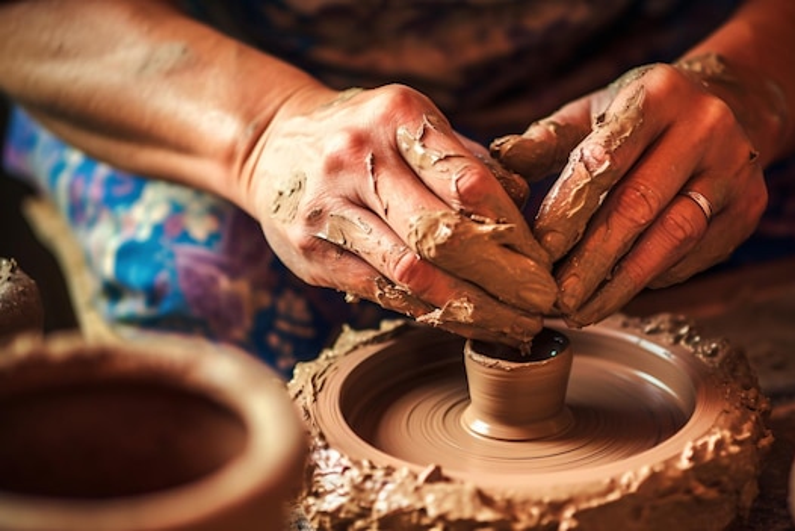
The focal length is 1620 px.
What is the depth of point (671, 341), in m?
0.837
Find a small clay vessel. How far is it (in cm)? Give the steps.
Location: (519, 388)
Endpoints: (461, 419), (570, 359)
Apparent span = sqrt((570 - 461)**2 + (419 - 359)**2) = 124 px
Actual span ~ 6.0 cm
Depth = focal length * actual span / apparent span = 1620 * 6.0 / 124 = 78.4 cm
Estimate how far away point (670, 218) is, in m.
0.788
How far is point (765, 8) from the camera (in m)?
1.023
